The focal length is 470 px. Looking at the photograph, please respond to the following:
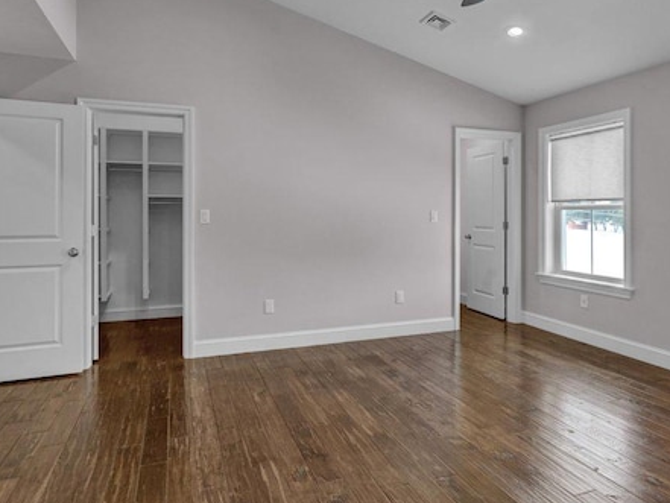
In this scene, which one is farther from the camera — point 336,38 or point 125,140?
point 125,140

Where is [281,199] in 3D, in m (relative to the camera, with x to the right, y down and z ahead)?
(-0.49, -0.49, 4.35)

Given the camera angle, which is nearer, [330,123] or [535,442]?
[535,442]

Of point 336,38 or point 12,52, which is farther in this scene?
point 336,38

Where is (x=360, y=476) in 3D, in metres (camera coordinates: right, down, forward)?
(0.13, 1.06, 2.27)

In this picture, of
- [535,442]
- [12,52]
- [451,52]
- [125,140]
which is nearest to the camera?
[535,442]

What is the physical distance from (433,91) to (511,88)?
82 centimetres

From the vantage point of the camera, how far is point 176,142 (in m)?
5.77

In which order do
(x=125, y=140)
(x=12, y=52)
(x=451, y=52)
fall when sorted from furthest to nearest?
(x=125, y=140), (x=451, y=52), (x=12, y=52)

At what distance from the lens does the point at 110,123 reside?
495 centimetres

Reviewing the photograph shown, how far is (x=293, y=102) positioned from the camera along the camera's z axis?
4327 mm

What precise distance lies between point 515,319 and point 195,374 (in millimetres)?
3571

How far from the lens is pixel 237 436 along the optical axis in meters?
2.70

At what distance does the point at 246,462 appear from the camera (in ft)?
7.92

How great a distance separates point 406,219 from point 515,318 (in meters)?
1.82

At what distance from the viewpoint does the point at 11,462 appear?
244cm

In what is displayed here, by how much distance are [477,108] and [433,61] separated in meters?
0.78

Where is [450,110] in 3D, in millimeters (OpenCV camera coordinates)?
(1236, -1513, 4901)

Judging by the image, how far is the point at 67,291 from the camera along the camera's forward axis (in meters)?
3.66

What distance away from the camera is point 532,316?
205 inches

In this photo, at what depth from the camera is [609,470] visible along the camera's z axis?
229 centimetres

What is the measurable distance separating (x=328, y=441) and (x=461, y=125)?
3.62 m

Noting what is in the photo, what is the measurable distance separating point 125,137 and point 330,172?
275cm
